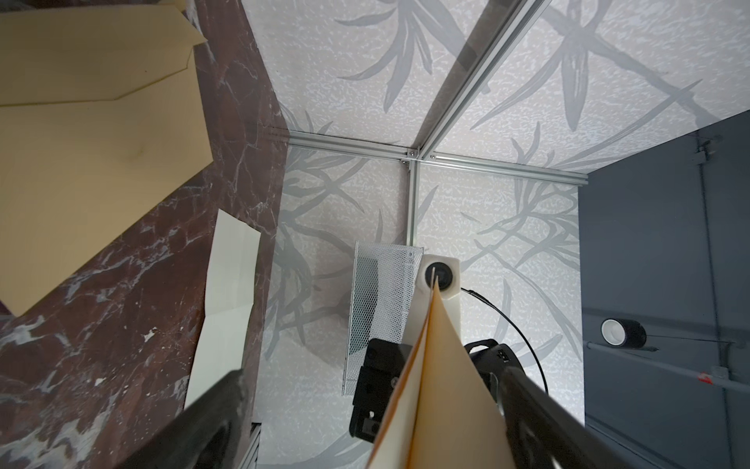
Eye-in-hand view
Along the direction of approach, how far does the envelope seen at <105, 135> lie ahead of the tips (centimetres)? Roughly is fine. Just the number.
13
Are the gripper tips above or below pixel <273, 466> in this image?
above
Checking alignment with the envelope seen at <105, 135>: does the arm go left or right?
left
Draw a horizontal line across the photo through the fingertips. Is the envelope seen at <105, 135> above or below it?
above
